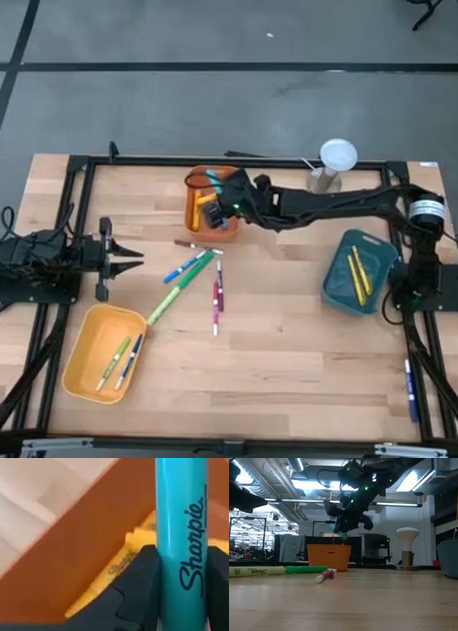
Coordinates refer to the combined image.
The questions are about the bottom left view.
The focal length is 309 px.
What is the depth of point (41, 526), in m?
0.282
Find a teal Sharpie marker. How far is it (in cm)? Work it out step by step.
Position in the image: (182, 486)
Edge pixels: (156, 522), (206, 522)
Size in the image = 206 - 156 = 50 px
Physical size ≈ 1.9 cm
Distance = focal length * physical size / size in the image = 309 * 1.9 / 50 = 11.7 cm
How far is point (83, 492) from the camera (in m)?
0.210
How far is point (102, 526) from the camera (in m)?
0.233
